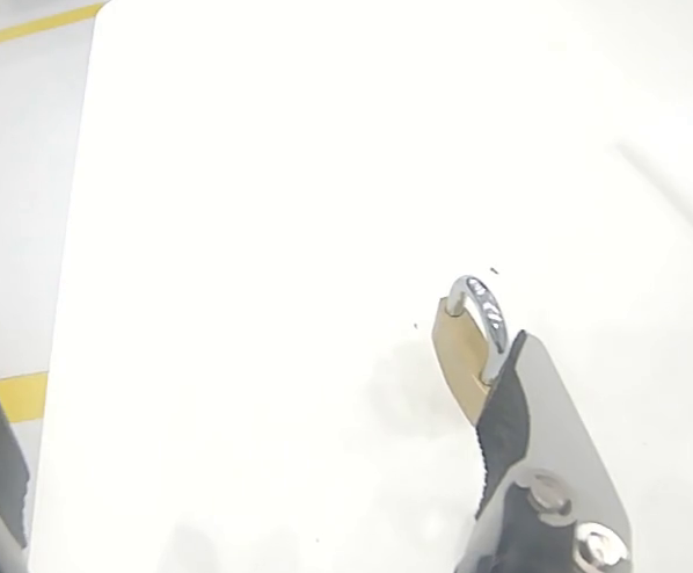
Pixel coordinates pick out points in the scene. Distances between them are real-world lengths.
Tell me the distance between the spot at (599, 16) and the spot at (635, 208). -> approx. 15.6 centimeters
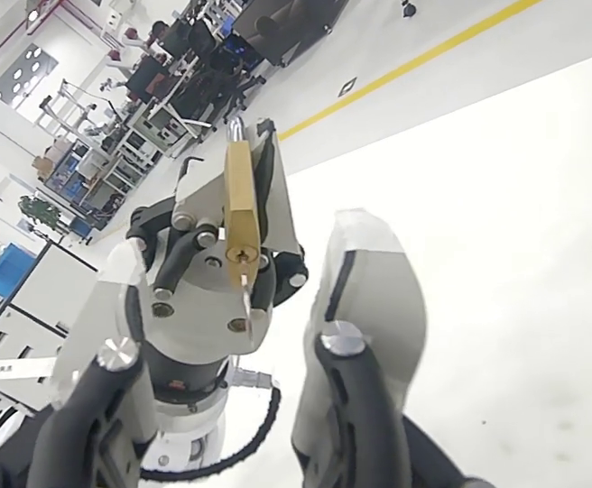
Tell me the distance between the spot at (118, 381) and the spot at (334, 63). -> approx. 339.0 centimeters
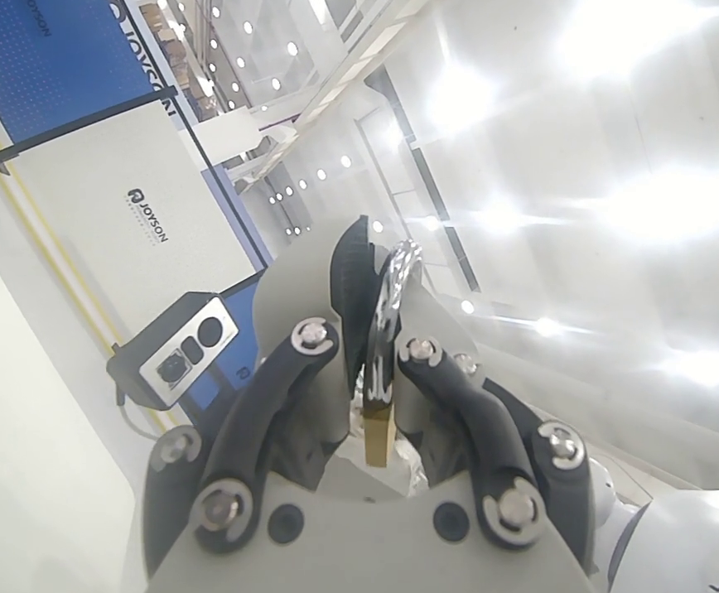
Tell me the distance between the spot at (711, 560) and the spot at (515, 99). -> approx. 478.4 centimeters
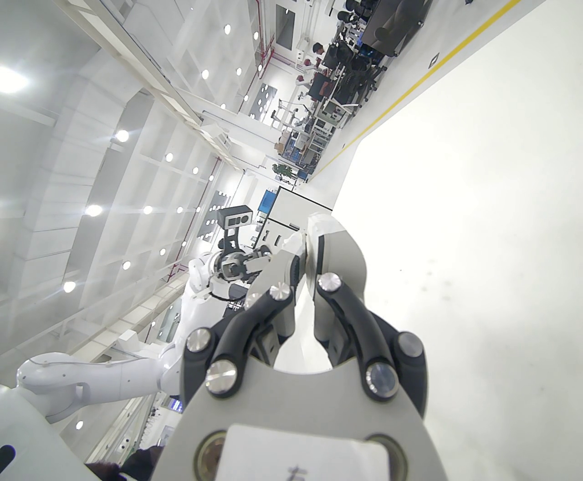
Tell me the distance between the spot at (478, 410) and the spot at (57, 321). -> approx. 543.5 centimeters
